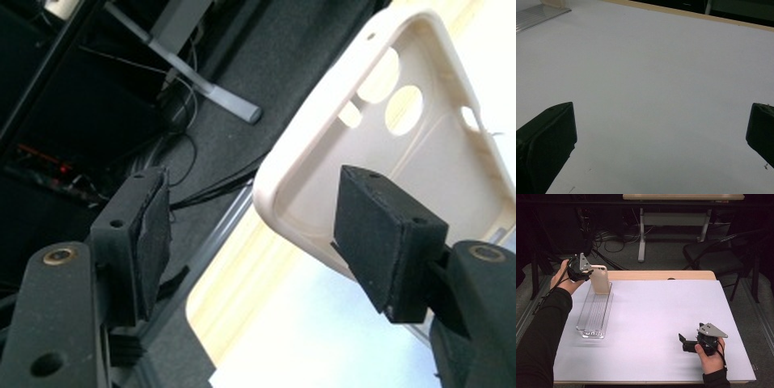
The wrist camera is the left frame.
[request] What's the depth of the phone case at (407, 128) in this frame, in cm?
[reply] That's 14.0 cm.
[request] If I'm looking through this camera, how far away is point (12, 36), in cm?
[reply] Close to 107.8 cm.
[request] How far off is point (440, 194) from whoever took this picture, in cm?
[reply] The camera is 16.8 cm from point (440, 194).
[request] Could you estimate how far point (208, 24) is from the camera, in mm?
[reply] I'd say 1873 mm.
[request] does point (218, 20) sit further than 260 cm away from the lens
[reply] Nope
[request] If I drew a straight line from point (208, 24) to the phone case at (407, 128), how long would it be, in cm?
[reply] It's about 197.3 cm.
